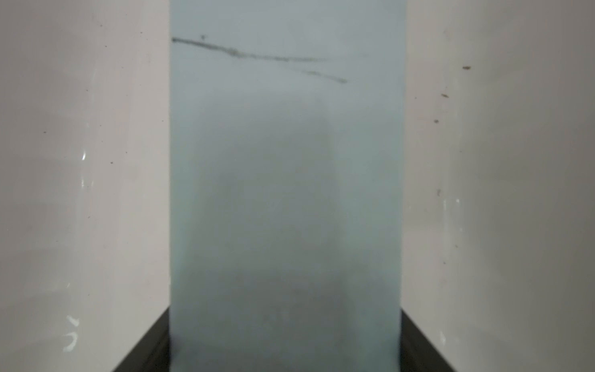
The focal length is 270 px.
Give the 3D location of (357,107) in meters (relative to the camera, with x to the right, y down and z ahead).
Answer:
(0.014, -0.018, 0.065)

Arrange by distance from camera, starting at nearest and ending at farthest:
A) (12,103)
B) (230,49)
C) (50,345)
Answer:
1. (230,49)
2. (12,103)
3. (50,345)

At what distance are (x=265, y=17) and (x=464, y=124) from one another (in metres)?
0.12

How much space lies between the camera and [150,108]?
0.14 metres

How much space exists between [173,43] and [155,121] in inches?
3.77

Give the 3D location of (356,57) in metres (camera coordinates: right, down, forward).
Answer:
(0.014, -0.029, 0.064)

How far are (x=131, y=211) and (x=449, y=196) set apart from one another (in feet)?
0.55

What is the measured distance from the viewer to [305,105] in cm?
6.4

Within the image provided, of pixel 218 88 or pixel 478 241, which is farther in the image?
pixel 478 241

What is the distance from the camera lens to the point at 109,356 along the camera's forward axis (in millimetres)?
147

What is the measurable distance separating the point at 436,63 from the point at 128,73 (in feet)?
0.55

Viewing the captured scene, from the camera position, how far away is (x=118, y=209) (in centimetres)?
14.4

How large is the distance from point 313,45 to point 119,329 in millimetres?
165

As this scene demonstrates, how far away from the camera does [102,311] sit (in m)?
0.15

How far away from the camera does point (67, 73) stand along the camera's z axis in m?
0.13

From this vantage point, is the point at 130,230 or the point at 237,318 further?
the point at 130,230

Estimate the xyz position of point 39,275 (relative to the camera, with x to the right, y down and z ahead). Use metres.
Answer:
(-0.130, 0.042, 0.134)

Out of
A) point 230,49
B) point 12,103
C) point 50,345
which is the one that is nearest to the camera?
point 230,49

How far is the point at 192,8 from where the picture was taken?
0.06 meters

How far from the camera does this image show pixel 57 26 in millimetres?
125

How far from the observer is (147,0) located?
0.14 m

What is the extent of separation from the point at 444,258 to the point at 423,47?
103mm

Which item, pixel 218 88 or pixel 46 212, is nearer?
pixel 218 88
